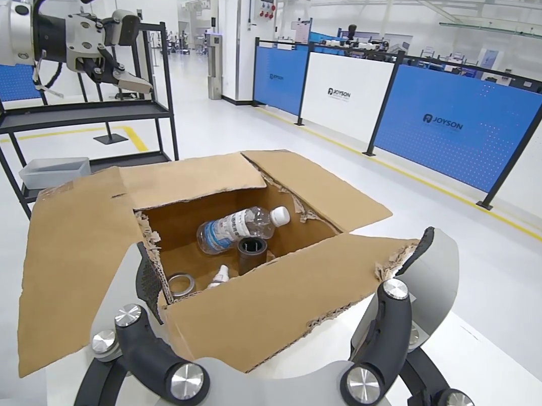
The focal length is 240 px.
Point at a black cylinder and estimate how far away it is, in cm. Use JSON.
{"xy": [253, 256], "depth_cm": 40.0}
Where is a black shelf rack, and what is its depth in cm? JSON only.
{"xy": [76, 111], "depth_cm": 119.6}
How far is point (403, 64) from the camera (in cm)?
255.8
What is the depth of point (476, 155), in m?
2.303
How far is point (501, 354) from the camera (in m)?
0.378
